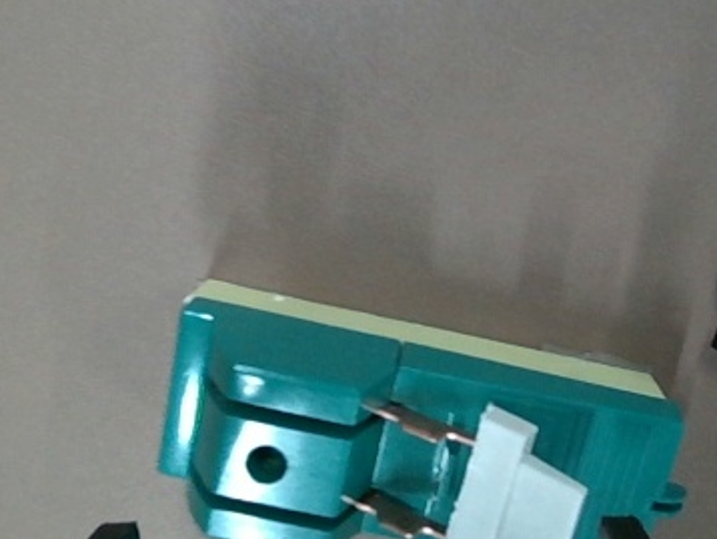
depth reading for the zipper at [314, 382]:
No zipper in view
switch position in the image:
[379, 437]
